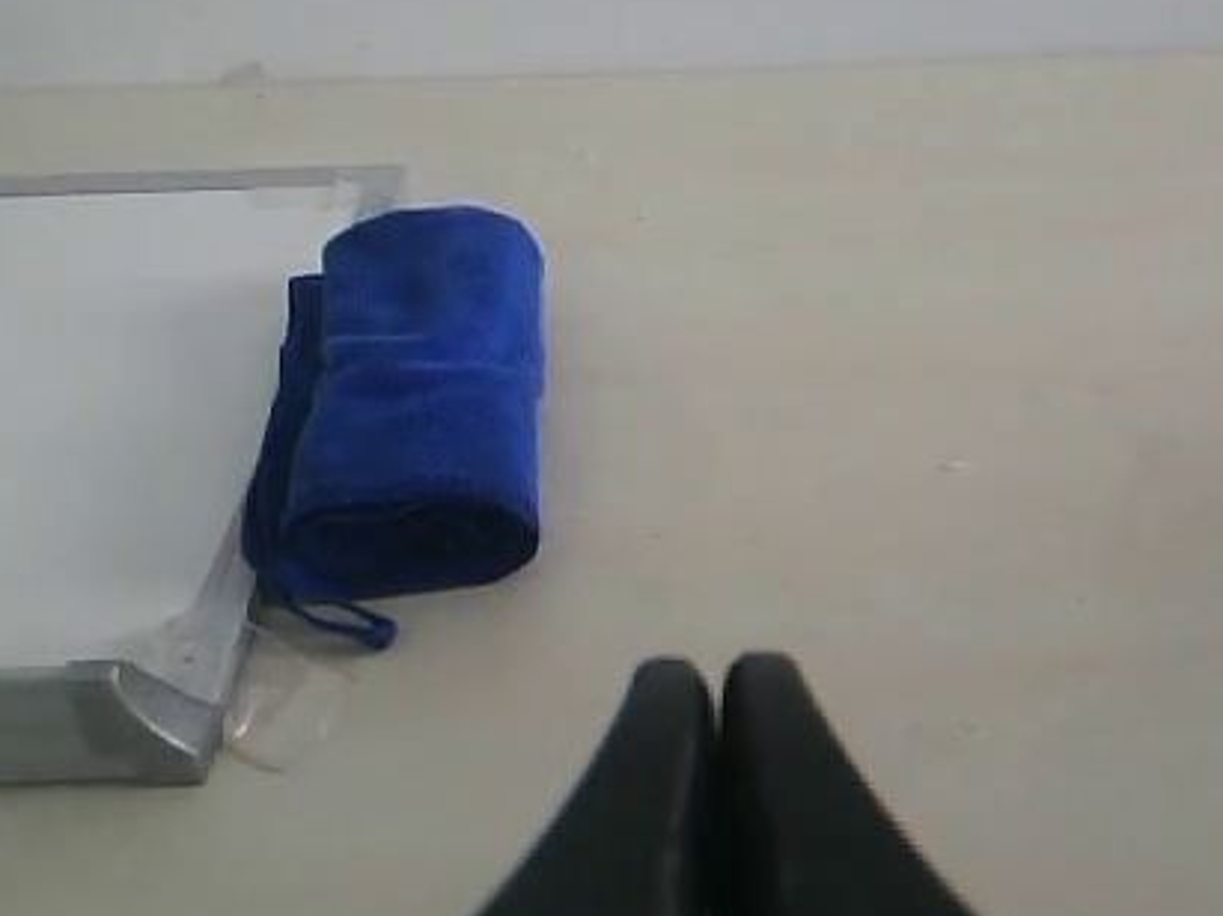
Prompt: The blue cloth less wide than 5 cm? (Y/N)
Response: N

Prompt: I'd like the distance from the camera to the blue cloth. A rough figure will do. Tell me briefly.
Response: Approximately 40 cm.

